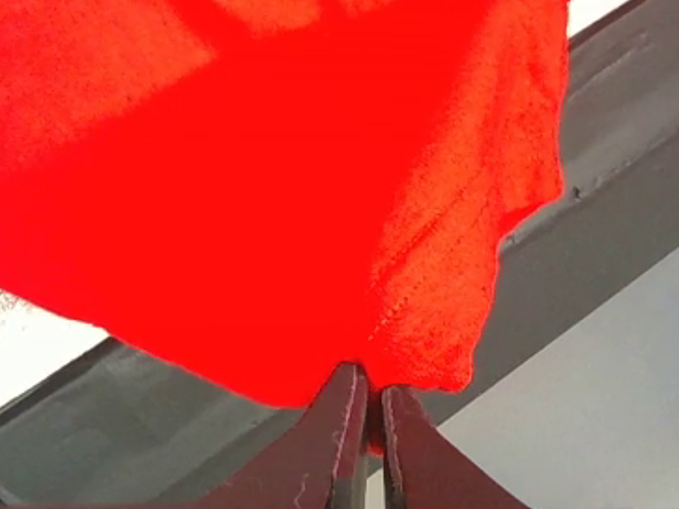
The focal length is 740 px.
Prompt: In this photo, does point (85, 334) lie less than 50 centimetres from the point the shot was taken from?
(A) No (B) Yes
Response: (B)

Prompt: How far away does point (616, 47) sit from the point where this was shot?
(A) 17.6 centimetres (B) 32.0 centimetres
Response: (B)

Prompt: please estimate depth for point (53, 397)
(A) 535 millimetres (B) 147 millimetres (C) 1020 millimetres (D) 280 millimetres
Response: (D)

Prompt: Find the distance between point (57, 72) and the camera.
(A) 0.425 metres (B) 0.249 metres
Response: (B)

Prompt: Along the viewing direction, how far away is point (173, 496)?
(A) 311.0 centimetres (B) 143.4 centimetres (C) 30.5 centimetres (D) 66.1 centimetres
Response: (C)

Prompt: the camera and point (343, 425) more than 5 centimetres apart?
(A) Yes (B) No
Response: (A)

